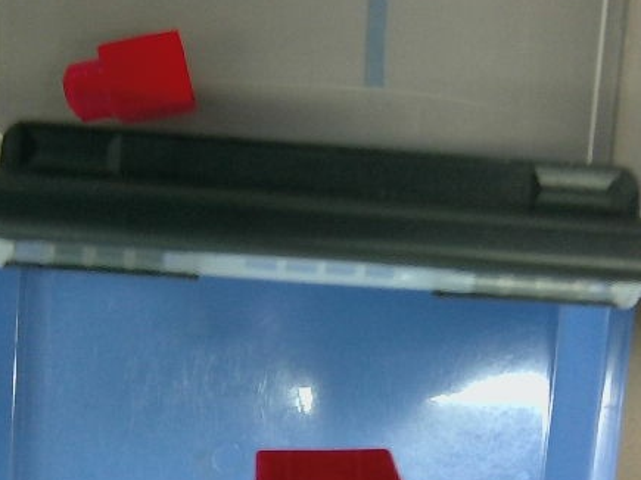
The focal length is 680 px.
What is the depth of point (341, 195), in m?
0.184
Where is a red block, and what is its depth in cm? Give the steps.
Location: (136, 81)
Edge pixels: (66, 93), (187, 69)
Apparent size = √((187 - 66)² + (93 - 69)²) = 123 px
Real size ≈ 5.7 cm
Distance = focal length × real size / apparent size = 680 × 5.7 / 123 = 31.5 cm
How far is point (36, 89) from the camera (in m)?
0.340
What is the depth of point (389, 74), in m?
0.349
